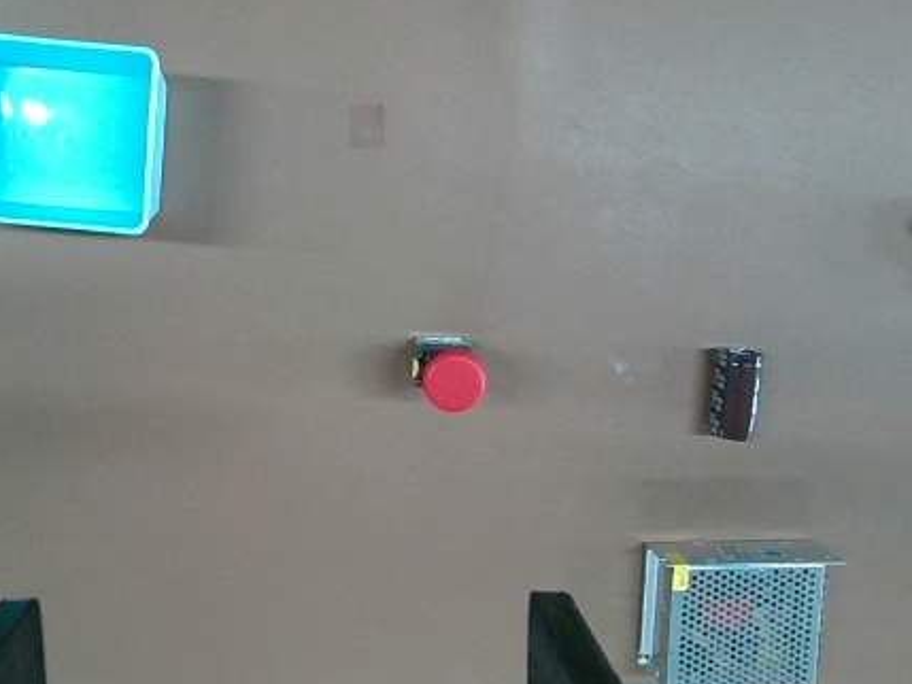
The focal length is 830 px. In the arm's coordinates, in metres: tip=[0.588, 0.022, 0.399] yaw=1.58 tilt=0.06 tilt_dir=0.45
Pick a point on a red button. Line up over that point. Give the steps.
Red button: pixel (449, 379)
Spot straight below the gripper: (312, 309)
Gap right in the picture ≈ 0.085 m
Gap up in the picture ≈ -0.034 m
Picture right, in the arm's axes = (cos(yaw), sin(yaw)) = (cos(1.58), sin(1.58)) = (-0.009, 1.000)
Picture up, in the arm's axes = (-sin(yaw), cos(yaw)) = (-1.000, -0.009)
Move = gap right × picture right + gap up × picture up = 0.085 × (-0.009, 1.000) + (-0.034) × (-1.000, -0.009) = (0.033, 0.085) m
New position = tip + move = (0.588, 0.022) + (0.033, 0.085) = (0.621, 0.107) m
Length of the move = √(0.033² + 0.085²) = 0.091 m
Lined up to begin with (within 0.02 m)? 0.091 ≥ 0.02, so no
